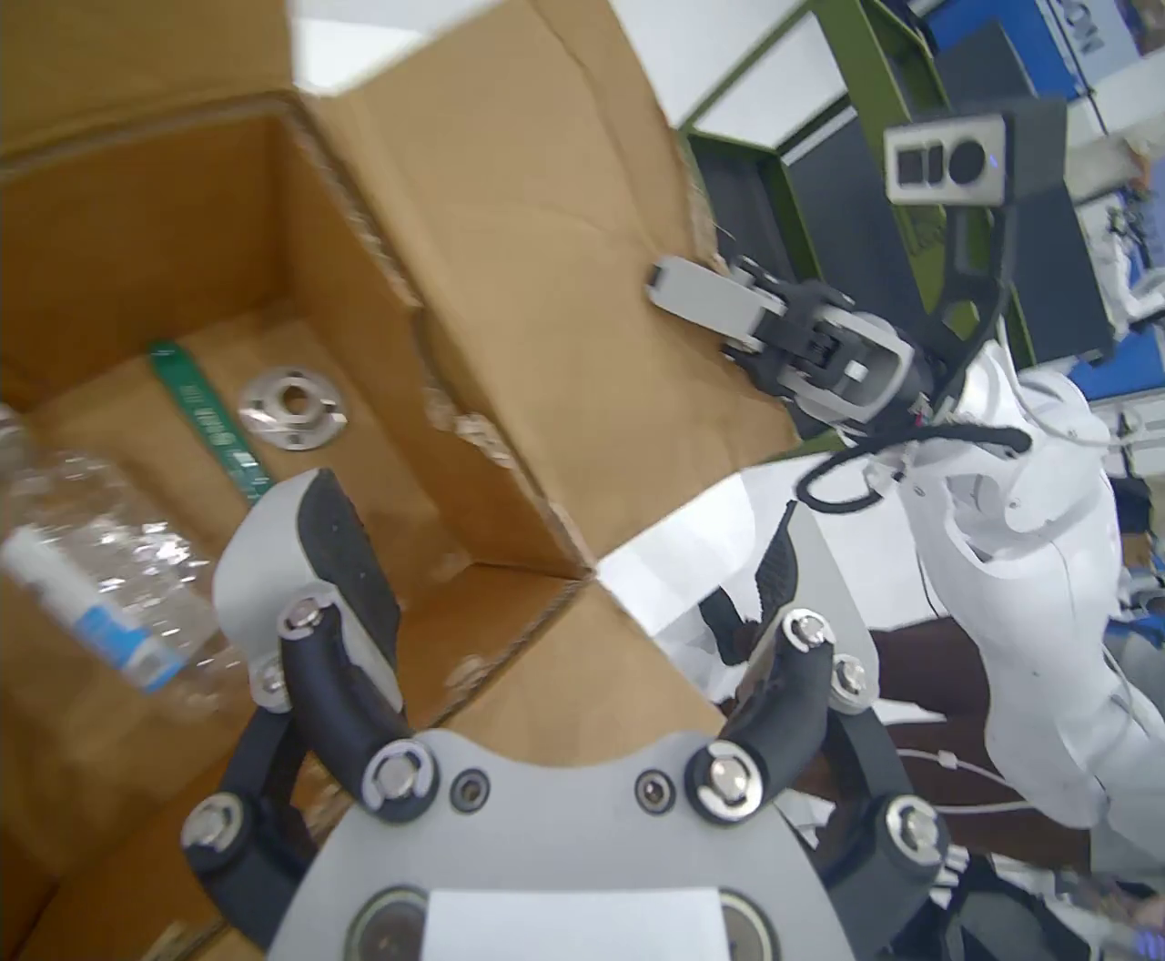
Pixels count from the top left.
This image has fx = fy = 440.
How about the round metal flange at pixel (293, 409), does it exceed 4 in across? no
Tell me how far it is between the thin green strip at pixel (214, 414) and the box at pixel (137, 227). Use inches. 4.4 in
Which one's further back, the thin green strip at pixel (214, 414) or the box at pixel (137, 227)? the thin green strip
